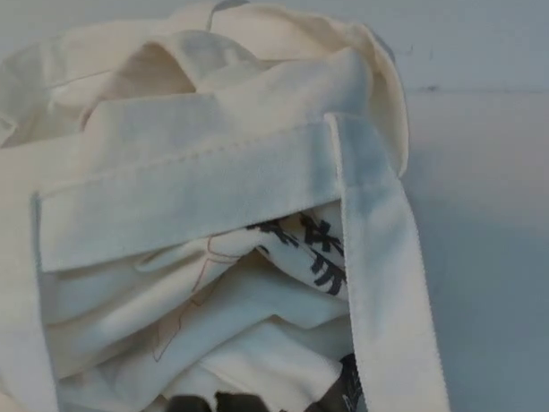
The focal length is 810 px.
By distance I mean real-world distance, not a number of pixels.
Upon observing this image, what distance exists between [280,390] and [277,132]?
105mm

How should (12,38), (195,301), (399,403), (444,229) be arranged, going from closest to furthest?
(399,403) → (195,301) → (444,229) → (12,38)

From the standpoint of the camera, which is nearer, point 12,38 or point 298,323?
point 298,323

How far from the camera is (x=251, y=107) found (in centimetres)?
26.8

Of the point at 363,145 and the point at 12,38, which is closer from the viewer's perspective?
the point at 363,145

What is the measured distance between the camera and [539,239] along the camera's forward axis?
17.91 inches

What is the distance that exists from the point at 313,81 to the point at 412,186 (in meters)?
0.238

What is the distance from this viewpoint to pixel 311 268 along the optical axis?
27.3 centimetres

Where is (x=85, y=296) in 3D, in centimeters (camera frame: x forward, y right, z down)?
(26.6, -6.3, 3.0)

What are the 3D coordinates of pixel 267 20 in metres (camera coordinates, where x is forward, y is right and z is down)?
(0.323, -0.003, -0.072)

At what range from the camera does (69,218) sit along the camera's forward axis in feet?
0.834

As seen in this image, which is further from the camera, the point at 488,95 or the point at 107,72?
the point at 488,95

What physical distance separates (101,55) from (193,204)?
0.111 meters

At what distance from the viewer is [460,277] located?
423 millimetres

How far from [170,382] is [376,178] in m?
0.116

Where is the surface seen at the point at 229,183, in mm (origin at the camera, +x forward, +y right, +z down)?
(258, -14, -7)

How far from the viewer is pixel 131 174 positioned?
255 millimetres

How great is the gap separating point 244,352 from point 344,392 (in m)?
0.040

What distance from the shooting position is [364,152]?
258 mm

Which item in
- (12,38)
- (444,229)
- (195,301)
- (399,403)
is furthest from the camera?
(12,38)

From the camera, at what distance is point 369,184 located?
0.255 m

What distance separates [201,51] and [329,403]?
0.139m

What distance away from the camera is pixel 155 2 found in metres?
0.544
